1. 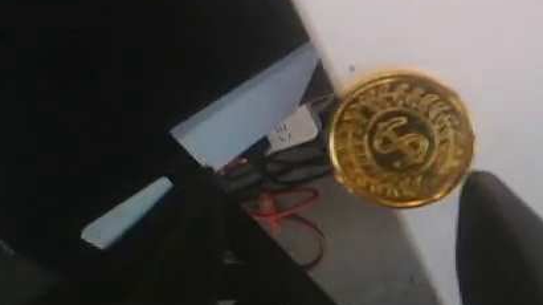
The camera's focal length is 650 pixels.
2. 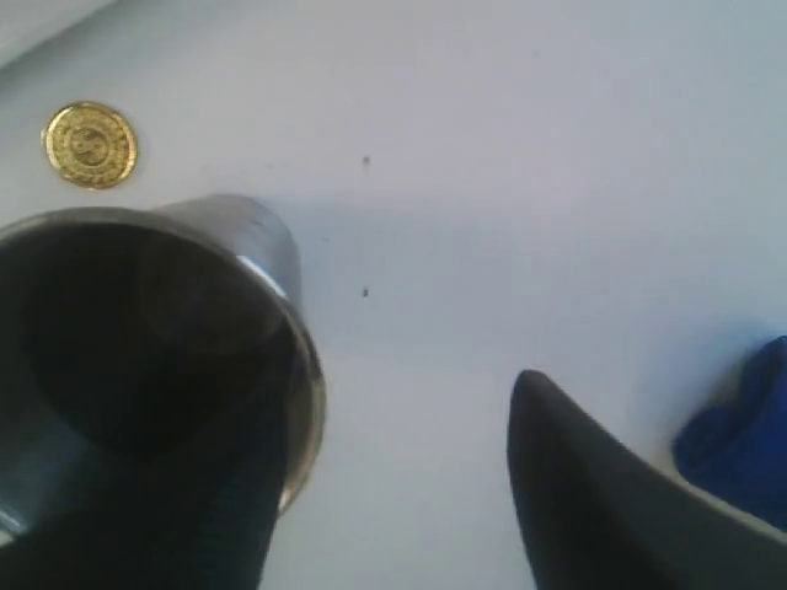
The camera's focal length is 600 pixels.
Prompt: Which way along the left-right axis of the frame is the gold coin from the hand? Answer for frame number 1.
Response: right

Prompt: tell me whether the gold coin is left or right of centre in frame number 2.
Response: left

